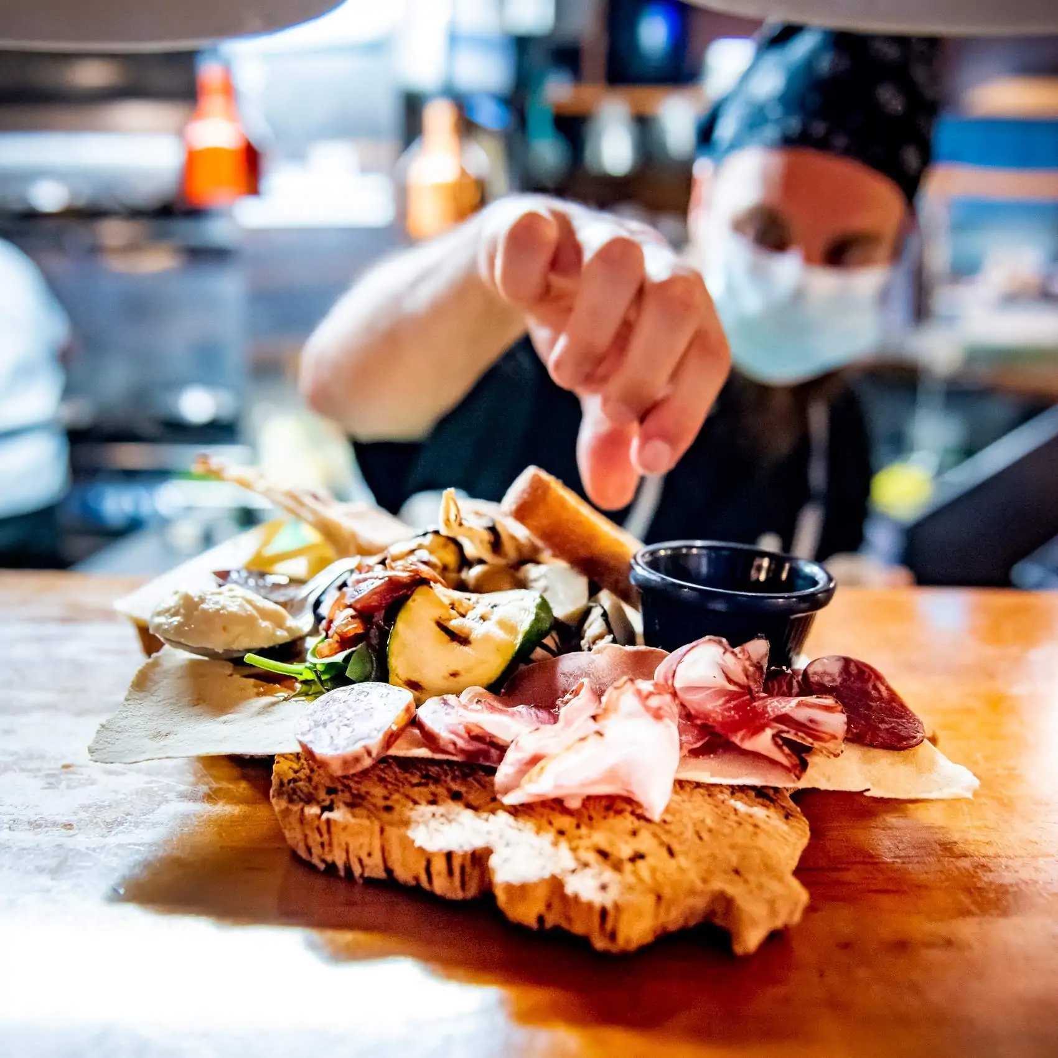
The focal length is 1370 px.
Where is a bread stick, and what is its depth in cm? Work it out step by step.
Location: (574, 530)
Edge pixels: (514, 479), (638, 595)
Size in pixels = sqrt((638 - 514)^2 + (595 - 479)^2) = 170 px
Actual size: about 6.6 cm
Depth = focal length * actual size / size in pixels = 1370 * 6.6 / 170 = 53.2 cm
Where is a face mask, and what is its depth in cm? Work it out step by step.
Location: (793, 311)
Edge pixels: (706, 284), (881, 337)
Size in pixels = sqrt((881 - 706)^2 + (337 - 284)^2) = 183 px
Actual size: about 12.3 cm
Depth = focal length * actual size / size in pixels = 1370 * 12.3 / 183 = 92.1 cm
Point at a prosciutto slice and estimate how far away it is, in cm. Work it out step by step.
Location: (747, 704)
Edge pixels: (660, 666), (840, 748)
Size in pixels = sqrt((840 - 660)^2 + (748 - 666)^2) = 198 px
Actual size: about 6.3 cm
Depth = focal length * actual size / size in pixels = 1370 * 6.3 / 198 = 43.6 cm
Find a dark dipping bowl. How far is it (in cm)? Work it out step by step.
Location: (729, 595)
Edge pixels: (631, 582), (826, 603)
Size in pixels = sqrt((826 - 631)^2 + (603 - 582)^2) = 196 px
Actual size: about 6.9 cm
Depth = focal length * actual size / size in pixels = 1370 * 6.9 / 196 = 48.2 cm
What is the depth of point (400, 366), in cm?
80.0
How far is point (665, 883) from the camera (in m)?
0.390
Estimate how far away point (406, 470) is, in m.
0.861
